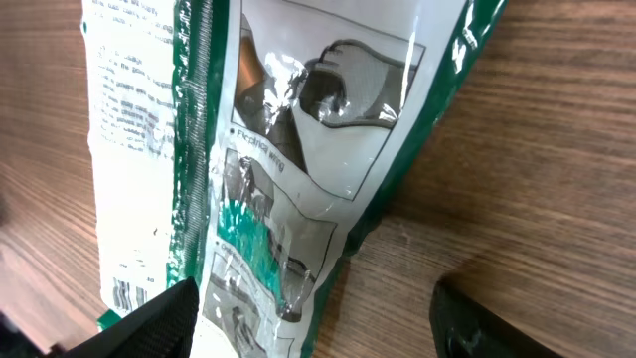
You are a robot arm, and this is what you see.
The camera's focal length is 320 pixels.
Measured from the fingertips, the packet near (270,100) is 5.7 cm away.
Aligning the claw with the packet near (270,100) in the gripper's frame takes 1.1 cm left and 5.4 cm up.
